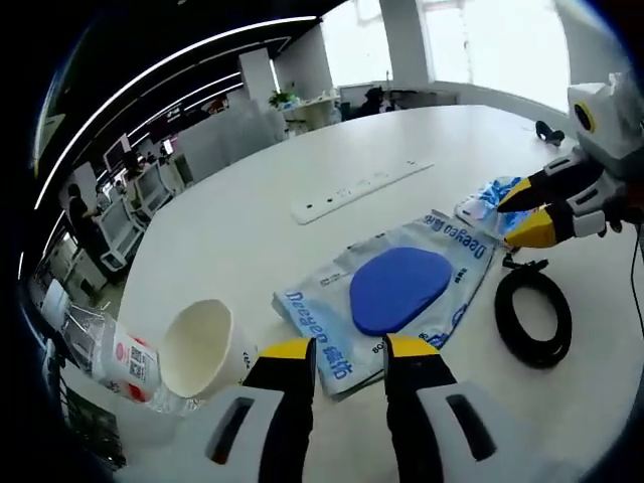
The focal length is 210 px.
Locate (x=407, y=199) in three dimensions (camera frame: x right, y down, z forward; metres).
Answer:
(0.098, -0.073, 0.308)

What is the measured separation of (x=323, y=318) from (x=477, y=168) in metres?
0.413

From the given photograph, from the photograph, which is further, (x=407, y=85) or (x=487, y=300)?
(x=407, y=85)

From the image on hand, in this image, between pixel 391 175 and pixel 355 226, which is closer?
pixel 355 226

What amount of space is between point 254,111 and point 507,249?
3.779 ft

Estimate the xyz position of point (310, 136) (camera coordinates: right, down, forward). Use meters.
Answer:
(-0.120, -0.422, 0.721)

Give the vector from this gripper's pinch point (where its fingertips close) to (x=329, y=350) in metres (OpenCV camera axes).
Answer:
(-0.007, 0.030, 0.030)

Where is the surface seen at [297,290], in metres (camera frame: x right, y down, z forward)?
(-0.043, 0.040, 0.198)

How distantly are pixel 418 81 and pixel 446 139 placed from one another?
7.959ft

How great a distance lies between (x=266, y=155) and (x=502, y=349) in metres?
0.777

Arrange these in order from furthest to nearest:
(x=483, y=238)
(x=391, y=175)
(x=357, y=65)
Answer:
1. (x=357, y=65)
2. (x=391, y=175)
3. (x=483, y=238)

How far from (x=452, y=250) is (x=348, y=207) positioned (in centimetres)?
16.6

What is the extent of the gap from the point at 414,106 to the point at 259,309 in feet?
8.656

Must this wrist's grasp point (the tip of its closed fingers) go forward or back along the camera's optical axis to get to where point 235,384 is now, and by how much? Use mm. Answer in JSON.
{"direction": "back", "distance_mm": 22}

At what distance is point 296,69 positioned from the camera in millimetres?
3915

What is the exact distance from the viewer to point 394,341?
99 millimetres

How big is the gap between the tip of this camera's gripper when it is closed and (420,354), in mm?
55

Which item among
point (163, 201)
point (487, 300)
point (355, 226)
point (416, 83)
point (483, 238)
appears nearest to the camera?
point (487, 300)

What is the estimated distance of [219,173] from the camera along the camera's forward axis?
65.3 centimetres

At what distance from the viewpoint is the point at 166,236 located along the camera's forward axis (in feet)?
1.308

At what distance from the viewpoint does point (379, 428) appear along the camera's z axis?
11.4 cm

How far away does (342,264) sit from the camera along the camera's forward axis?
220mm

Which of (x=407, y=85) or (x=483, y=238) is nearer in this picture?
(x=483, y=238)

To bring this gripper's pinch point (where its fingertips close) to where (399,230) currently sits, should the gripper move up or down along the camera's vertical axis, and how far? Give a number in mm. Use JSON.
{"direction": "up", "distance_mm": 71}

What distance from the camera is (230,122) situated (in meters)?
0.813

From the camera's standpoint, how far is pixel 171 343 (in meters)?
0.108

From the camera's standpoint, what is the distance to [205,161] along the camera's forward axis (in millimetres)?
800
